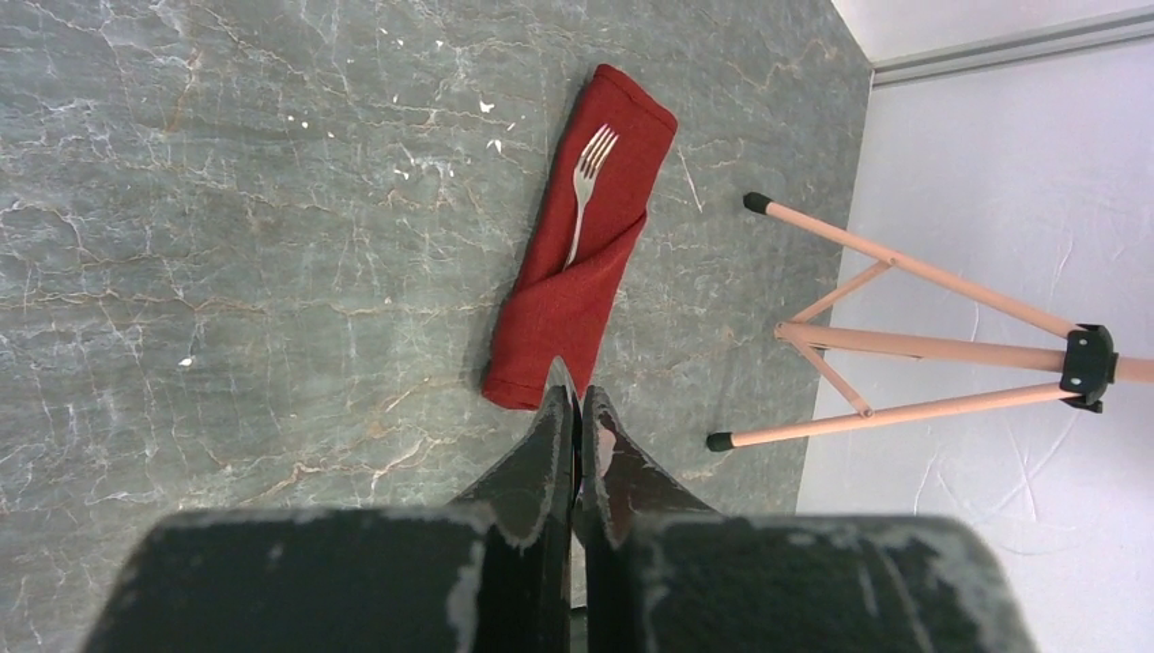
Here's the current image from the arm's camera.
Please compute the straight-line distance between the silver fork at (595, 153) and the red napkin at (554, 313). (in cm) Reply in plain English.
I get 12.5 centimeters.
How long is the red napkin in reality? (in cm) Reply in plain English.
around 25.0 centimeters
